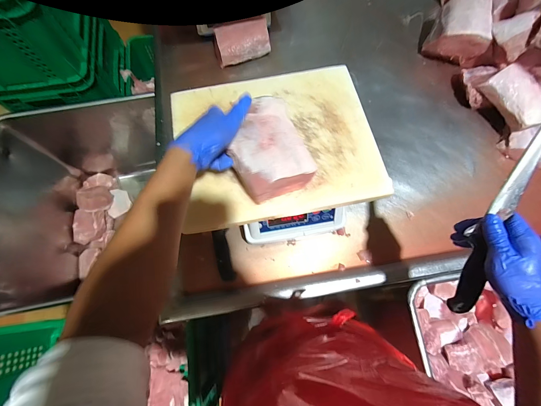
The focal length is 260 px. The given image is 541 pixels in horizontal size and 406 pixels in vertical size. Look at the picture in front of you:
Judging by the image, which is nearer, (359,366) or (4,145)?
(359,366)

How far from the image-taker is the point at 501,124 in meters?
0.728

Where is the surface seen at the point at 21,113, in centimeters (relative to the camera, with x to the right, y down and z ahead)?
(-92.3, -33.1, 95.4)

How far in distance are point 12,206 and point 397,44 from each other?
150.2cm

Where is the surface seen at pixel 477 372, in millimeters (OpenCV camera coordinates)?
(744, 609, 925)

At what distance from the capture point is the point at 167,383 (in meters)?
0.767

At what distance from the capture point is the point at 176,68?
2.636 feet

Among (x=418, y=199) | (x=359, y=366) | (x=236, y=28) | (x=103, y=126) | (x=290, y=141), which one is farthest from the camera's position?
(x=103, y=126)

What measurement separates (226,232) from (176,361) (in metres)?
0.493

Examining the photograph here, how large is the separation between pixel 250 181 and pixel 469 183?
616 mm

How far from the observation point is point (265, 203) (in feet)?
1.467

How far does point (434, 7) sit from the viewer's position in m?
0.925

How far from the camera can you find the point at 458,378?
2.961 feet

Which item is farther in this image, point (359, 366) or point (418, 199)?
point (418, 199)

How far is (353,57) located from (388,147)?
0.352m

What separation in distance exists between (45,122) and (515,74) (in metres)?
1.591

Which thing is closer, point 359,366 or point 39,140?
point 359,366

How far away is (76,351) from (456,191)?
2.646 feet

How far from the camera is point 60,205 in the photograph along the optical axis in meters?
1.255

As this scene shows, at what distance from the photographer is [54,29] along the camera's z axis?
0.772 metres

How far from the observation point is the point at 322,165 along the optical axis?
472 mm

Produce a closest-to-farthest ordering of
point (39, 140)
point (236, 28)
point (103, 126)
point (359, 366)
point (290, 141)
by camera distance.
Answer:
point (359, 366) < point (290, 141) < point (236, 28) < point (39, 140) < point (103, 126)

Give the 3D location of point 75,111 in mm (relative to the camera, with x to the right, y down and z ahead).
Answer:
(-825, -388, 1092)
